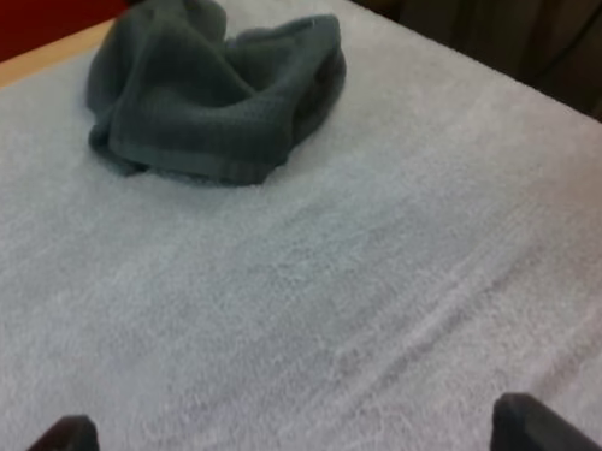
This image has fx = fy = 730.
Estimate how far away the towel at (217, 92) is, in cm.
61.5
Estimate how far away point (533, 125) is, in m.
0.640
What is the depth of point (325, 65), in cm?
64.1
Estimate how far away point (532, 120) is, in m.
0.644
